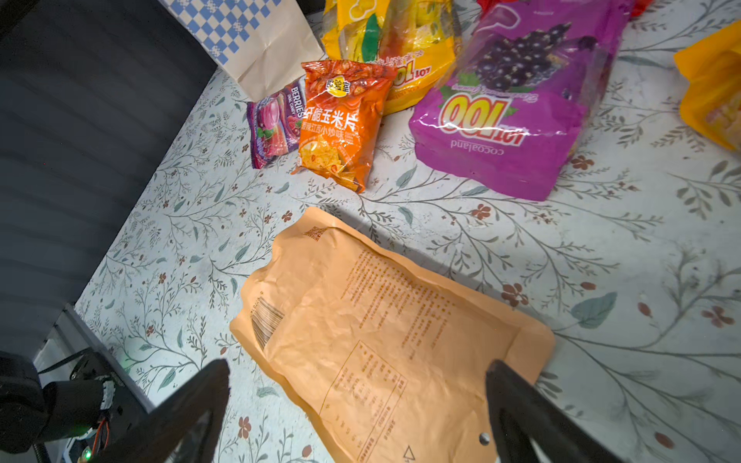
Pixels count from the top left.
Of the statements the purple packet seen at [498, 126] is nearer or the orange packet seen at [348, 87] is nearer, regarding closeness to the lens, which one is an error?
the orange packet is nearer
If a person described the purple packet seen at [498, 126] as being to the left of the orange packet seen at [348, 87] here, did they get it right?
no
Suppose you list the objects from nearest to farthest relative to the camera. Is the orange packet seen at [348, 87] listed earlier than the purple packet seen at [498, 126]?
no
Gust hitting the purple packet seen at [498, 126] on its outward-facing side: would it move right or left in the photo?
left
